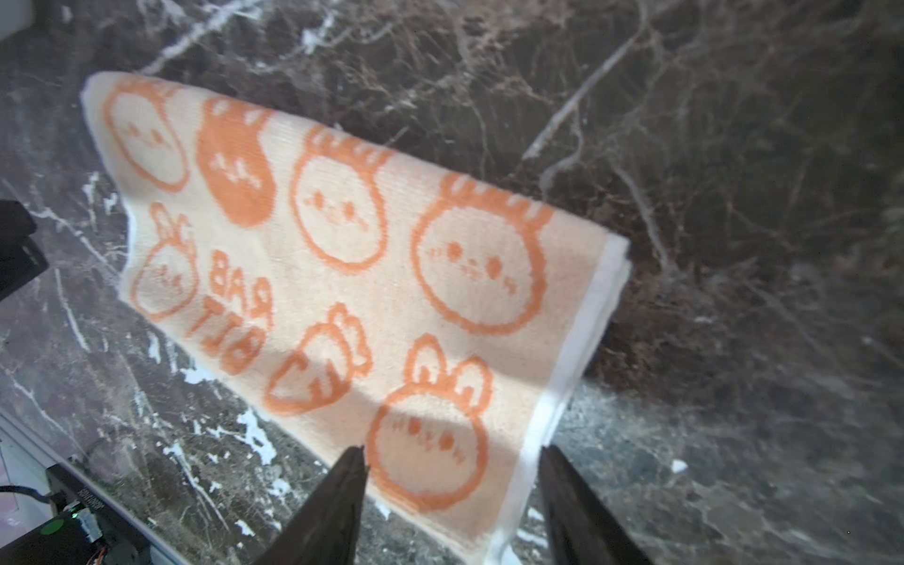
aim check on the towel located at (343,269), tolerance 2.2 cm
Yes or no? no
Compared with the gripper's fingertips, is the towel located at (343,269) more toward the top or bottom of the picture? The towel located at (343,269) is closer to the top edge than the gripper's fingertips.
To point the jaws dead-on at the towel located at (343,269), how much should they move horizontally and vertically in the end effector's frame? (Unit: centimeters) It's 4.3 cm left and 3.3 cm up.
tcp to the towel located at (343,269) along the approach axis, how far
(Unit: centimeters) 6.0 cm from the fingertips.
